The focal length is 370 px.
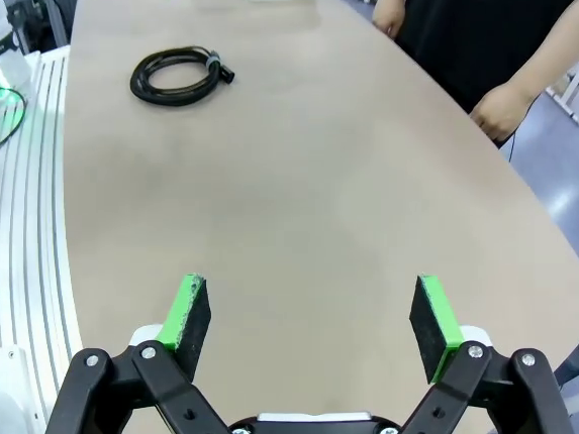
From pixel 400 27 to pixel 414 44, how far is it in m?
0.06

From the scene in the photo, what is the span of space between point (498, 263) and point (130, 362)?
40.9 centimetres

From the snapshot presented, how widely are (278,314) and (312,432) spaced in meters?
0.26

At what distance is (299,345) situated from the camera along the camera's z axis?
12.23 inches

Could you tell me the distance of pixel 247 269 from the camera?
0.35 metres

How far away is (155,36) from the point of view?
1.905 ft

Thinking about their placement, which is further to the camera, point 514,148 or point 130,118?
point 514,148

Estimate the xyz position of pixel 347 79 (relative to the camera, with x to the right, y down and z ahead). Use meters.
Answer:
(0.090, -0.218, 0.545)

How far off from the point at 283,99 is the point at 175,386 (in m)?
0.47

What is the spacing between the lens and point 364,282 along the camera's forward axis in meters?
0.35

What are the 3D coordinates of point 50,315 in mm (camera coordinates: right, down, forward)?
(-341, 138, 429)

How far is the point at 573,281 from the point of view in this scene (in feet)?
1.24

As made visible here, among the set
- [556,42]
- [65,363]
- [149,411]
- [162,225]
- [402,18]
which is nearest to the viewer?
[149,411]

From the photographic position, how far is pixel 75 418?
0.07 metres

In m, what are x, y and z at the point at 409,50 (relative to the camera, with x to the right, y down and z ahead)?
(0.273, -0.381, 0.746)

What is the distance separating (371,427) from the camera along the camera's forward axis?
0.07 meters

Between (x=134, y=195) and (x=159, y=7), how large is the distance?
51.5 cm

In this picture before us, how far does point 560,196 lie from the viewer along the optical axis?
1.75 m

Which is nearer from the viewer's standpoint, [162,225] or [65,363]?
[162,225]

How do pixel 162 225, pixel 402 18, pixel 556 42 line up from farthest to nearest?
pixel 402 18, pixel 556 42, pixel 162 225

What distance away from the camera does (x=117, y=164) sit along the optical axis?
1.332 ft

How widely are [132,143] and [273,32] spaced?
0.35m

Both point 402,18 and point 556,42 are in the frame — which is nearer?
point 556,42
